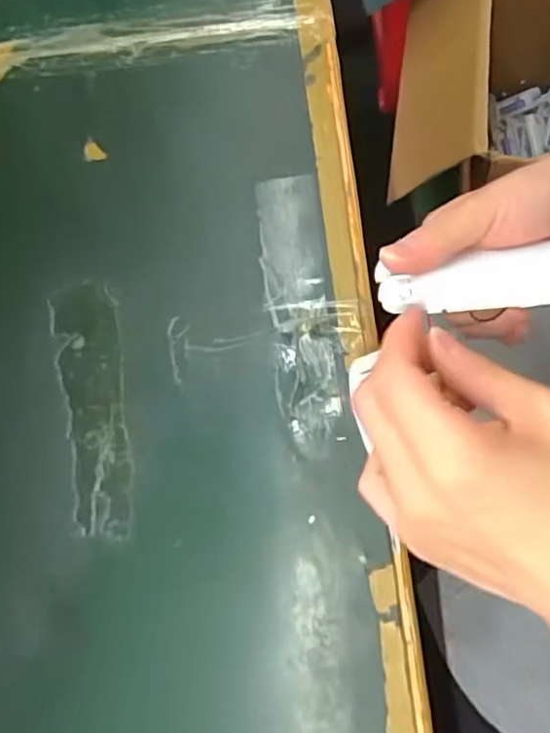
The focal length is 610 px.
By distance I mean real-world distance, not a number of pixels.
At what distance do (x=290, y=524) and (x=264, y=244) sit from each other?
0.181m

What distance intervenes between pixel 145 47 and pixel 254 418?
31.6 centimetres

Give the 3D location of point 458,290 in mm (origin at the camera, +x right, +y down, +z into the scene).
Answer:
(88, -37, 280)

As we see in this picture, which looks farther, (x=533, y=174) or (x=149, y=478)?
(x=149, y=478)

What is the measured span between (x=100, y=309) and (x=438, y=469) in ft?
0.958

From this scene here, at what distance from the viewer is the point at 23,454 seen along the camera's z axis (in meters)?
0.430

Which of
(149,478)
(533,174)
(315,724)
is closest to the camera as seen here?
(533,174)

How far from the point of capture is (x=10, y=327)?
0.449 metres

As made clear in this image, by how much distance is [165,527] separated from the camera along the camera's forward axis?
412mm

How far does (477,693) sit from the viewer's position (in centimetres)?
46.0

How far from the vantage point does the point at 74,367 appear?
0.436 metres

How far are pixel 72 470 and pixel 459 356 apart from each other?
265 millimetres

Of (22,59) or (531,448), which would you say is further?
(22,59)

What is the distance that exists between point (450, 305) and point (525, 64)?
0.878 metres

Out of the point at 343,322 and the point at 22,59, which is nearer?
the point at 343,322

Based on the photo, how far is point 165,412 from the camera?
1.393 feet

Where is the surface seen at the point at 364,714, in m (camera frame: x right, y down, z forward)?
(0.053, 0.177, 0.372)

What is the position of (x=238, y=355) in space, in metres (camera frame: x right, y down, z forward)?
(-0.021, -0.011, 0.420)

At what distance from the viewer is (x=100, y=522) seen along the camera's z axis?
0.416 metres

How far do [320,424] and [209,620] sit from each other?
12.1 cm

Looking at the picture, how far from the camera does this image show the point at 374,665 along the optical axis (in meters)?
0.377

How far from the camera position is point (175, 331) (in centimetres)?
42.9

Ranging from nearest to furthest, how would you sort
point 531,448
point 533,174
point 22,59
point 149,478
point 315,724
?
point 531,448
point 533,174
point 315,724
point 149,478
point 22,59
